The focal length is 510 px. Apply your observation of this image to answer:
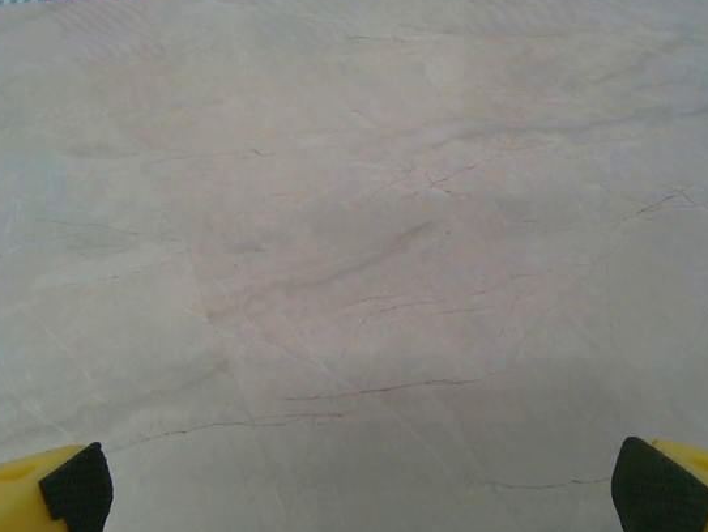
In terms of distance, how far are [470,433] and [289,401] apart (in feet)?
0.193

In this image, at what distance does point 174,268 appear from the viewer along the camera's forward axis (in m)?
0.210

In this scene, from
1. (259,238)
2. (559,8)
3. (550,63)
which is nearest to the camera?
(259,238)

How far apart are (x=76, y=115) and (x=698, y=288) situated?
1.026 ft

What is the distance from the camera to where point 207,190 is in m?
0.238

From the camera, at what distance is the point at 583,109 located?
245 mm

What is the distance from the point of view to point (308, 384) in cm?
17.2

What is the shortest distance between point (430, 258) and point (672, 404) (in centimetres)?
9.3

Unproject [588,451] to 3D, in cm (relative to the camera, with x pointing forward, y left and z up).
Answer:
(14.8, -6.9, -5.4)

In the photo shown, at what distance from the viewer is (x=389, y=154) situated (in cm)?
23.9

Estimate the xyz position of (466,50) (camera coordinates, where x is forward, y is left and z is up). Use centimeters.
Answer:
(28.6, -6.3, 12.0)

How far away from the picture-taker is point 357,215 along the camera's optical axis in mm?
218

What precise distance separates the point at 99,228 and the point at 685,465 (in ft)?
0.754

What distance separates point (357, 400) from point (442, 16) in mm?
250

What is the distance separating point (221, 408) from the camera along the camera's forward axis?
0.556 feet

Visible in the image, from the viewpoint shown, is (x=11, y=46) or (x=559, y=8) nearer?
(x=559, y=8)

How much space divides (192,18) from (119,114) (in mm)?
106

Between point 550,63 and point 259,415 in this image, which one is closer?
point 259,415

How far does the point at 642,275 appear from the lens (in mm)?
184

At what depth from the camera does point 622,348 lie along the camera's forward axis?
0.167 metres

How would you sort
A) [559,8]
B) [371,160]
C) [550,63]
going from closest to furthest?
[371,160] → [550,63] → [559,8]

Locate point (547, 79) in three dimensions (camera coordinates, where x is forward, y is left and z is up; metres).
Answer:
(0.262, -0.099, 0.095)
